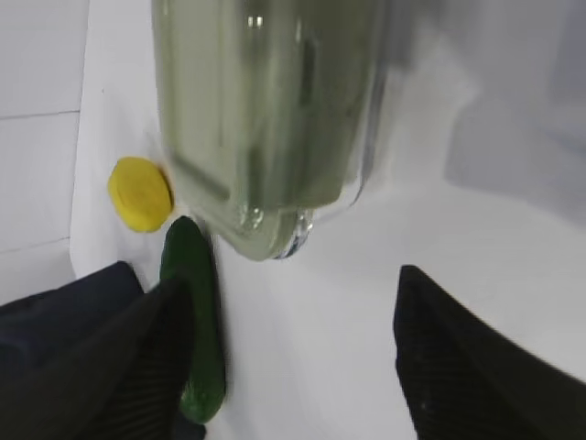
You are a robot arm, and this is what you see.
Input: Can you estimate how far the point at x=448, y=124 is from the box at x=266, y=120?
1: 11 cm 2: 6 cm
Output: 2
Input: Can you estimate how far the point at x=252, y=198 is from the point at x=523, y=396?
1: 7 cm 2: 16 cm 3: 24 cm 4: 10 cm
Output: 4
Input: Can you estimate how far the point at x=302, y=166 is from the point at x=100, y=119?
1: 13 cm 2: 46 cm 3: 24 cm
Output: 2
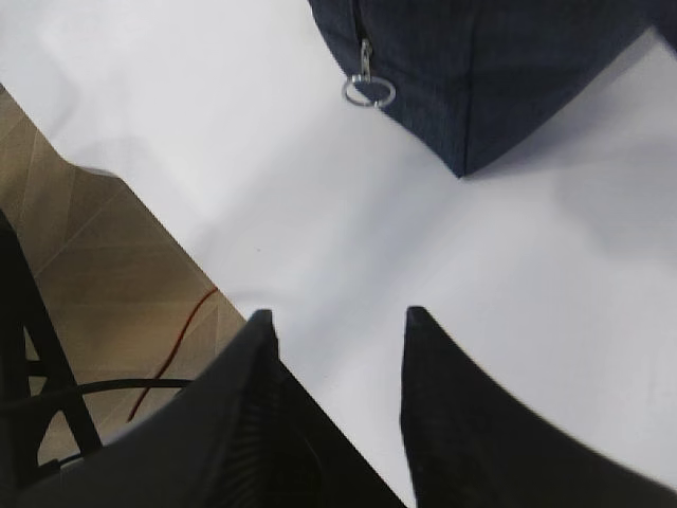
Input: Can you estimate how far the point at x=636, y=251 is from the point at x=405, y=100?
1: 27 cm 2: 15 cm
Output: 2
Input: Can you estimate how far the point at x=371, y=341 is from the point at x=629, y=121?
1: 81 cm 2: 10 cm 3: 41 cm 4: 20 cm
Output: 4
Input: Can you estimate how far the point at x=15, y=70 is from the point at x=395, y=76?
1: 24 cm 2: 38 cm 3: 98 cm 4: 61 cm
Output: 2
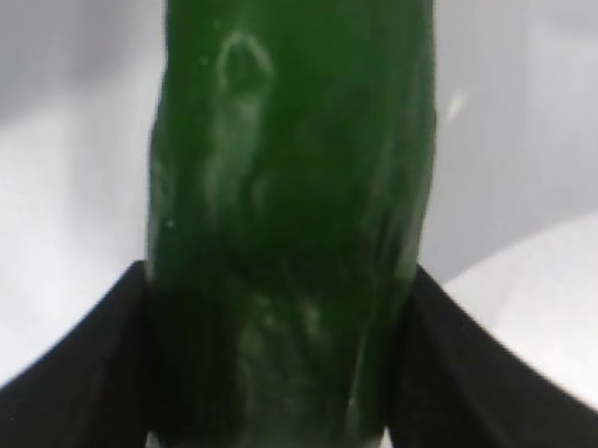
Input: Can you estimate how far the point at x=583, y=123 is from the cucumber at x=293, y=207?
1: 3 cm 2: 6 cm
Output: 2
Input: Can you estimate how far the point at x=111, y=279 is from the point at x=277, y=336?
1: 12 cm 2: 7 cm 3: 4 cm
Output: 2
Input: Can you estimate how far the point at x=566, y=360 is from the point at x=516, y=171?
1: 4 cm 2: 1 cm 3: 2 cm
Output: 1
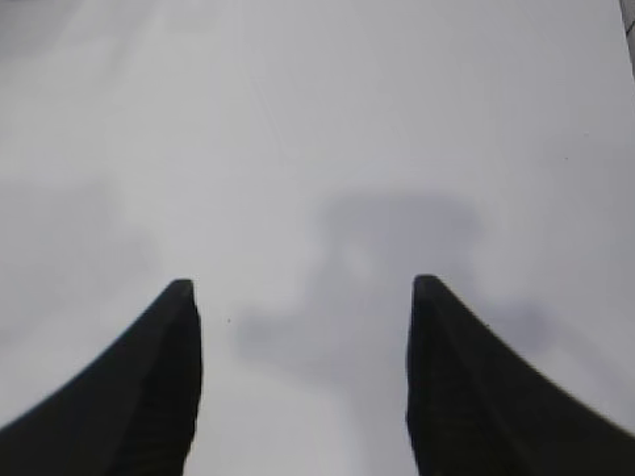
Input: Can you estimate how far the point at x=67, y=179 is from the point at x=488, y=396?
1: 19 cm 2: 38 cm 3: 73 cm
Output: 2
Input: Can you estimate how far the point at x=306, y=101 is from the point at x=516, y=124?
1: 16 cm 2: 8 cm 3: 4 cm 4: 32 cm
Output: 1
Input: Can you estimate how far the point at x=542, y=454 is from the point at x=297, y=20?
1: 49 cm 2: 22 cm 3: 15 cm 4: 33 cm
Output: 1
